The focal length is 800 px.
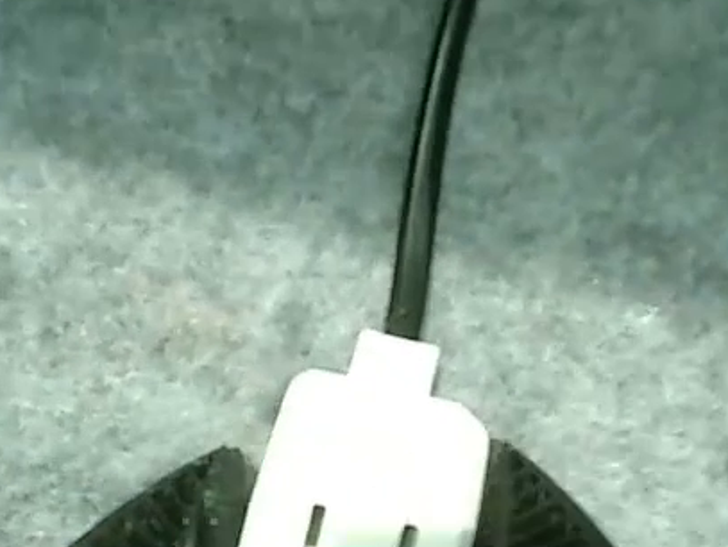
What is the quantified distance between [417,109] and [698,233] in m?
0.045

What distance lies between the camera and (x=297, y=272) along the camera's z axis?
0.397 feet

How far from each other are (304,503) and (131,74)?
0.067m

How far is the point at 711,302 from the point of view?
12.3 centimetres

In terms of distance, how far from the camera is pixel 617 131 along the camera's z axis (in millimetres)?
122

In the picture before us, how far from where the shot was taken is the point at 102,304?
120 millimetres

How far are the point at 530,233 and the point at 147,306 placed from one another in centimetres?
5.8

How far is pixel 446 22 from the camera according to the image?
0.391 feet

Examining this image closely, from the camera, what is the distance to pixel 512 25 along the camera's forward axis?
4.75 inches

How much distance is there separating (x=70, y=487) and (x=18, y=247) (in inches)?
1.48

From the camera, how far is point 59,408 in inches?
4.73

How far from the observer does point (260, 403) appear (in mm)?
122

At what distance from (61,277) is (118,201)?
1.5cm

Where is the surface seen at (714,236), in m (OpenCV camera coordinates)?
(0.051, -0.005, 0.123)

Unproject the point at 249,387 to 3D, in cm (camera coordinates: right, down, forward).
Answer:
(-1.7, 1.7, 12.2)

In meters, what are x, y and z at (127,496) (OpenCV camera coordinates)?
(-0.037, 0.035, 0.122)

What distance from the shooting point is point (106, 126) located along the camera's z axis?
11.9cm
